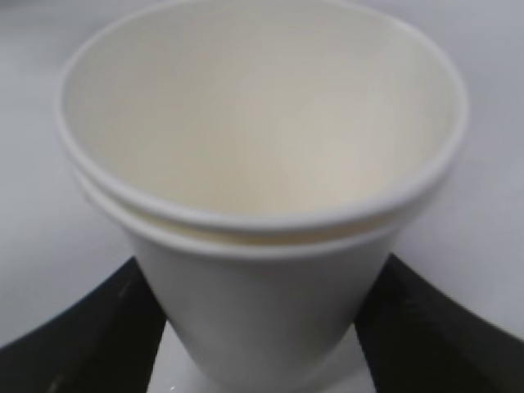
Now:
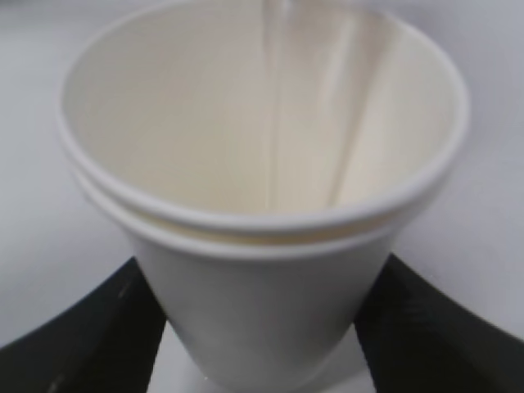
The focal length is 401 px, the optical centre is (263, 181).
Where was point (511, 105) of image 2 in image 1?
[471, 103]
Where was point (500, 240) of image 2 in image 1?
[461, 235]
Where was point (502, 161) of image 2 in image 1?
[462, 158]
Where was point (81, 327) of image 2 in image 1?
on the gripper
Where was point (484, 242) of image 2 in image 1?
[446, 238]
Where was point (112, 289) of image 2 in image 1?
on the gripper
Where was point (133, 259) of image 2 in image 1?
on the gripper
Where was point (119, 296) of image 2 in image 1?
on the gripper
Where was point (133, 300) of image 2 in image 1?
on the gripper
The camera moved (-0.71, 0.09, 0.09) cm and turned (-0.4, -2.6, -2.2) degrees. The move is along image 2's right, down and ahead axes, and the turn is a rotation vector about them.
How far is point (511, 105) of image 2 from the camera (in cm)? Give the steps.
In image 1: (471, 103)
Lens distortion: small
With the camera's turn undone = (471, 103) rotated by (0.4, 2.6, 2.2) degrees = (498, 107)
Disparity in x = 498 - 511 = -13 px
Pixels from centre = 498 - 263 = 235 px
Depth = (focal length · move right - pixels from centre · move ahead) / disparity = (401 · (-0.71) - 235 · 0.09) / (-13) = (-284.71 - 21.15) / (-13) = -305.86 / (-13) = 23.5 cm
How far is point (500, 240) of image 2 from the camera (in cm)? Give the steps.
In image 1: (461, 235)
Lens distortion: small
With the camera's turn undone = (461, 235) rotated by (0.4, 2.6, 2.2) degrees = (482, 241)
Disparity in x = 482 - 500 = -18 px
Pixels from centre = 482 - 263 = 219 px
Depth = (focal length · move right - pixels from centre · move ahead) / disparity = (401 · (-0.71) - 219 · 0.09) / (-18) = (-284.71 - 19.71) / (-18) = -304.42 / (-18) = 16.9 cm
